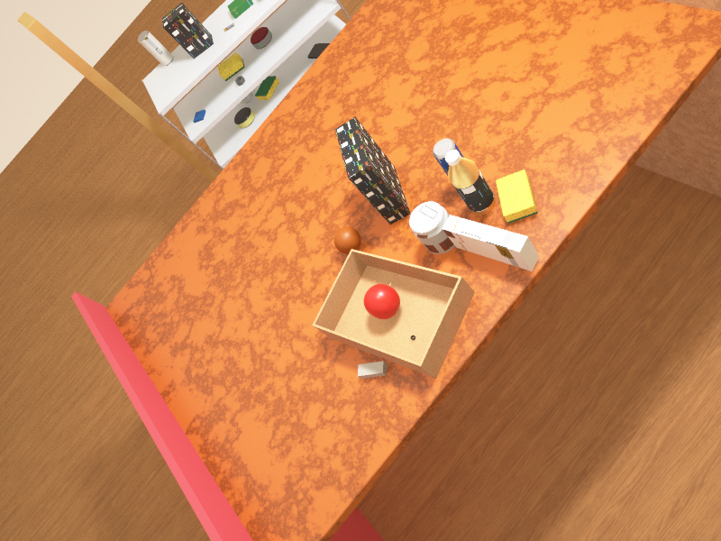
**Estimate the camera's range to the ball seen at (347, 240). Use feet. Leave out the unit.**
4.8

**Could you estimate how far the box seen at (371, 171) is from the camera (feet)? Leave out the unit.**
4.4

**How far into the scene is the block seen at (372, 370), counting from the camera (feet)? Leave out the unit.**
4.3

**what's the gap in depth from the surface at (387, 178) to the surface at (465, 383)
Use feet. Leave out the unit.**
2.0

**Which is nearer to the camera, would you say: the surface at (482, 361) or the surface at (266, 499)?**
surface at (266, 499)

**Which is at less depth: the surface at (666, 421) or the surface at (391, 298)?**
surface at (391, 298)

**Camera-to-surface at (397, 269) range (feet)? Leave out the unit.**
4.5

